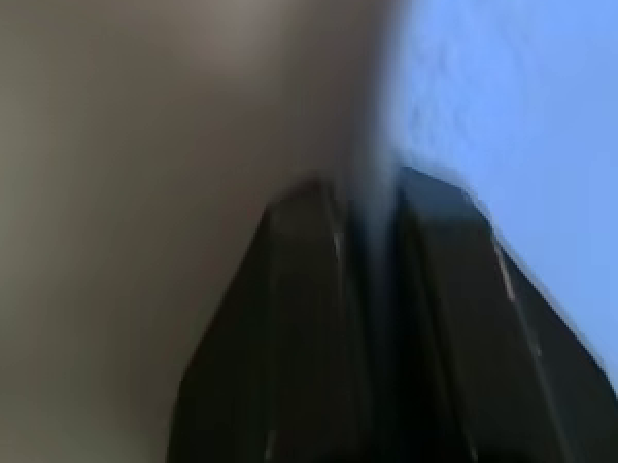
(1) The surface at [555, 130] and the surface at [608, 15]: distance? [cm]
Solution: 2.8 cm.
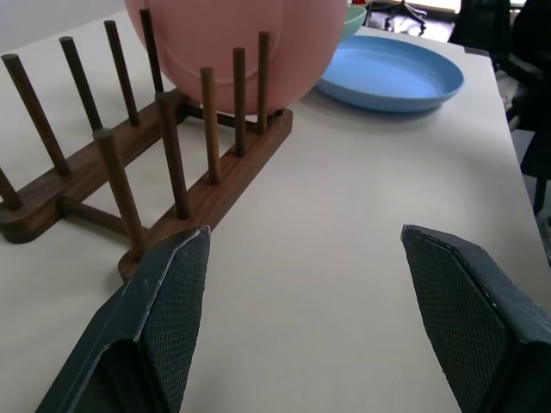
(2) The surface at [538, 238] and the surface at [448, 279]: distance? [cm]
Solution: 21.8 cm.
